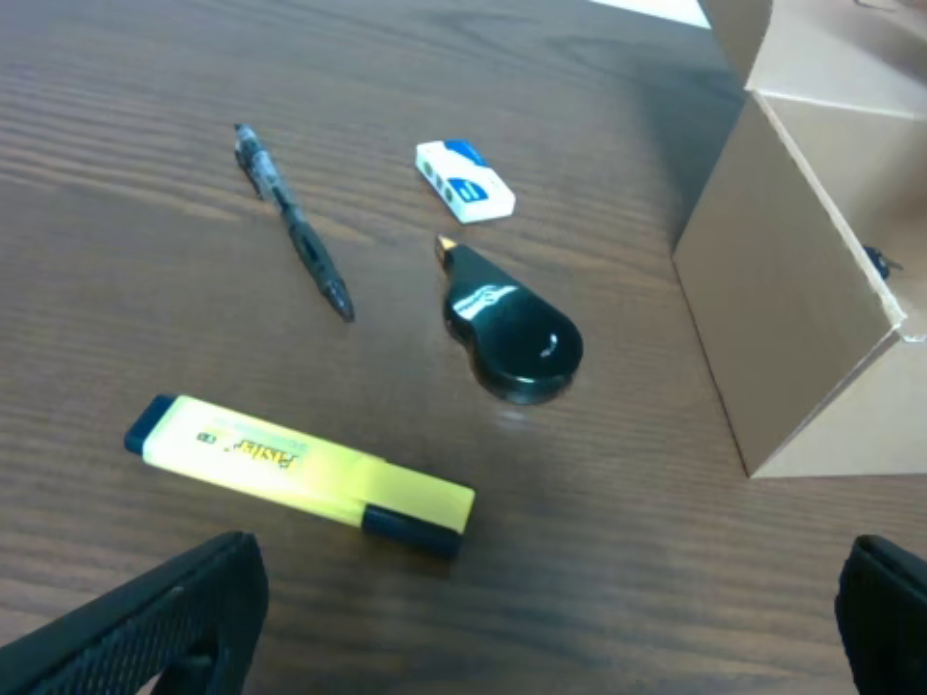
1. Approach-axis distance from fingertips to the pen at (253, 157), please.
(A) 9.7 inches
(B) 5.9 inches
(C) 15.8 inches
A
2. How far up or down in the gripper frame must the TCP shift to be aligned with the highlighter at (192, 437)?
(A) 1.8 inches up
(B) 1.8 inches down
B
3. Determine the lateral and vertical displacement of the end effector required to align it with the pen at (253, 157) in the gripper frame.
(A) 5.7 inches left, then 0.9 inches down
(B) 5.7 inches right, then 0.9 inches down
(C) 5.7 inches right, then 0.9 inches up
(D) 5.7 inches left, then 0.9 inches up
D
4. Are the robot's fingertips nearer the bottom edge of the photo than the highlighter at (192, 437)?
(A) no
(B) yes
B
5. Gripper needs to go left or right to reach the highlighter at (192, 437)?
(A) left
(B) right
A
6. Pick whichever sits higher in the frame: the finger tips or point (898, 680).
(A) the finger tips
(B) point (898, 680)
A
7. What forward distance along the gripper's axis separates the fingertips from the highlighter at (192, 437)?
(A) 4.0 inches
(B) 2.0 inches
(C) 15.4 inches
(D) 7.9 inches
A
